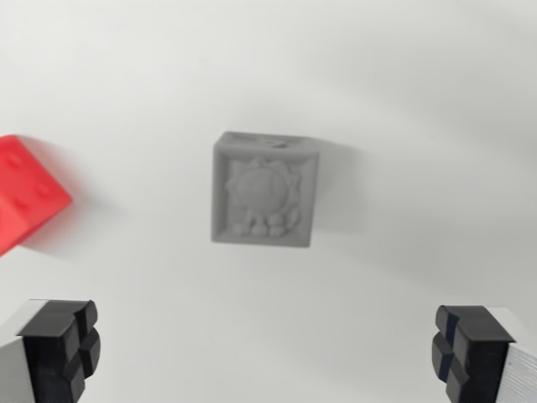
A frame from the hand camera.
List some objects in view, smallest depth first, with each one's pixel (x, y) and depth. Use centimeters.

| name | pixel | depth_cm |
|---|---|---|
| gray cube block | [264, 185] | 22.3 |
| red cube block | [29, 196] | 24.2 |

